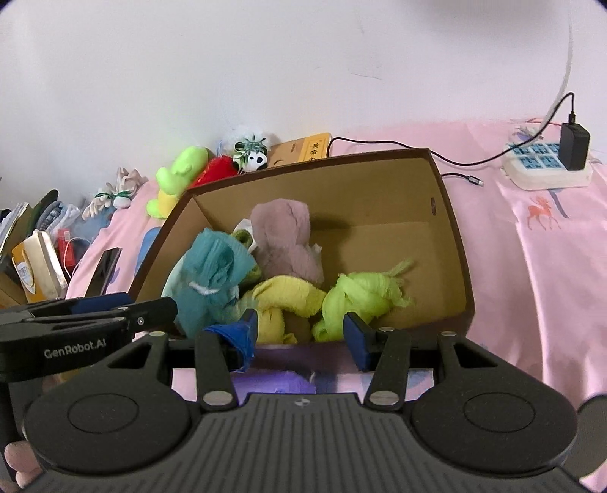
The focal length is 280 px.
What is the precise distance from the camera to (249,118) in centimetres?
56.2

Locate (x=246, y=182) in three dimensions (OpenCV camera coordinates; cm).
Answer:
(-7.4, -8.2, 35.2)

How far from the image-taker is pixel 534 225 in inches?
11.09

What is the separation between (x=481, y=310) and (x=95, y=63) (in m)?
0.896

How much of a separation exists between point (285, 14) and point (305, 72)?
0.127 metres

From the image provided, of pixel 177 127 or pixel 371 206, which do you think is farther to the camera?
pixel 177 127

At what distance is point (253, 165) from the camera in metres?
0.537

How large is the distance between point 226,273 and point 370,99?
1.484 ft

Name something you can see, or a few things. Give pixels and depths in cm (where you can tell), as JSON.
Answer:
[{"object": "dusty-pink plush", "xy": [285, 235], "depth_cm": 28.3}, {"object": "yellow mesh pouf", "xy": [283, 300]}, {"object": "white power strip", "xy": [546, 167]}, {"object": "lime-green mesh pouf", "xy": [360, 300]}]

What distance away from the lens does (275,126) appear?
0.573 meters

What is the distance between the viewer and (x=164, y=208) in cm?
55.0

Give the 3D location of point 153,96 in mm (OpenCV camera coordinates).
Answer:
(-353, -354, 525)

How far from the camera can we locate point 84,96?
0.510m

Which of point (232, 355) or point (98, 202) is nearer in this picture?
point (232, 355)

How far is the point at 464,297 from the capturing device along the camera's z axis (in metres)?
0.168

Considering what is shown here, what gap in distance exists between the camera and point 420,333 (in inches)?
6.21

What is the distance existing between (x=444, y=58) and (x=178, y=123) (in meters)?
0.595

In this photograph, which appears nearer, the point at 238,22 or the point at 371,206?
the point at 371,206
